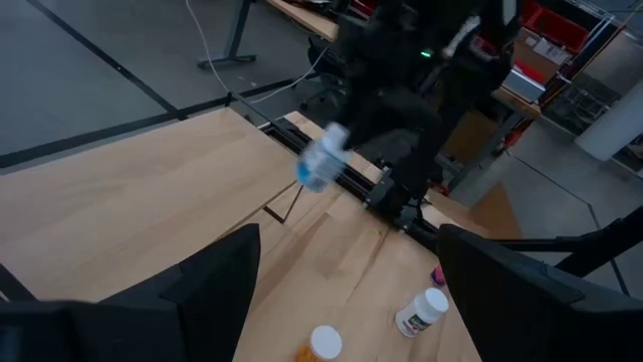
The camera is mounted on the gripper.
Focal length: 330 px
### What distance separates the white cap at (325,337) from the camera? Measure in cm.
I'd estimate 44.0 cm.

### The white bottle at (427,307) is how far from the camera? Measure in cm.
53.2 cm.

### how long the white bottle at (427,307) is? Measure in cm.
About 10.0 cm, I think.

